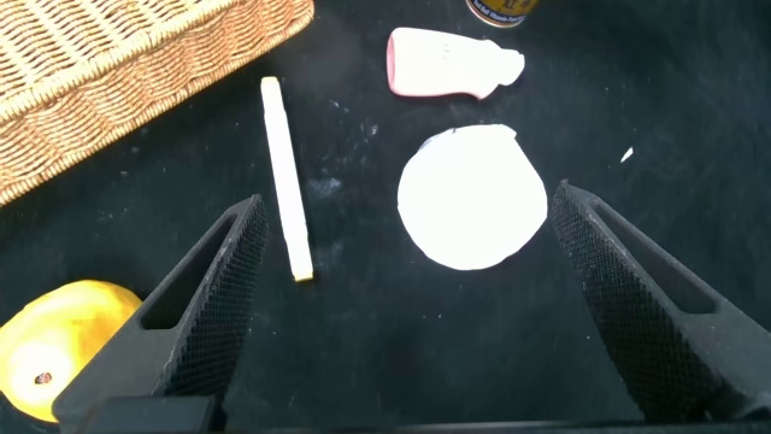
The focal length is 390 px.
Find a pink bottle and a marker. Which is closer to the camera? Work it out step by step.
Pink bottle: at (448, 63), depth ≈ 30.8 cm
Marker: at (287, 175), depth ≈ 27.2 cm
Compare the depths: 27.2 < 30.8
Closer: marker
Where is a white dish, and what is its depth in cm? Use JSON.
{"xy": [474, 198], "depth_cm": 27.2}
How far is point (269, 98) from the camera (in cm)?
28.4
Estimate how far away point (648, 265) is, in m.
0.09
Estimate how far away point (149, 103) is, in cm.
26.2
